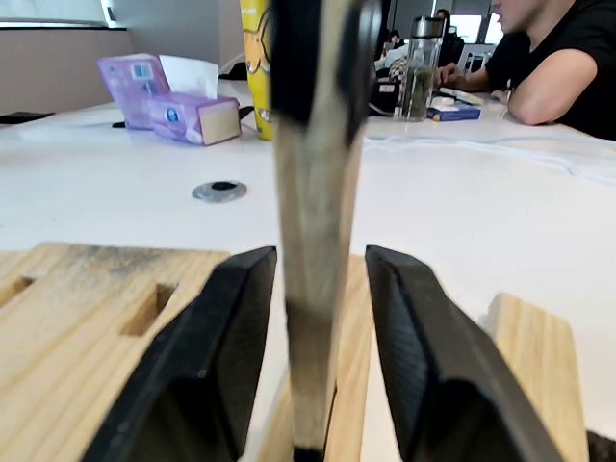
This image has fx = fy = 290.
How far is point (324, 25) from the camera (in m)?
0.040
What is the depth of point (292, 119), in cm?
4.6
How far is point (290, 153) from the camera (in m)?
0.049
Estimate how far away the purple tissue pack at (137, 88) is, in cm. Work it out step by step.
Physical size ≈ 10.2 cm
Opposite edges: (114, 98), (165, 78)
Apparent size = √((165 − 114)² + (98 − 78)²) = 55 px
Depth = focal length × physical size / apparent size = 290 × 10.2 / 55 = 53.8 cm
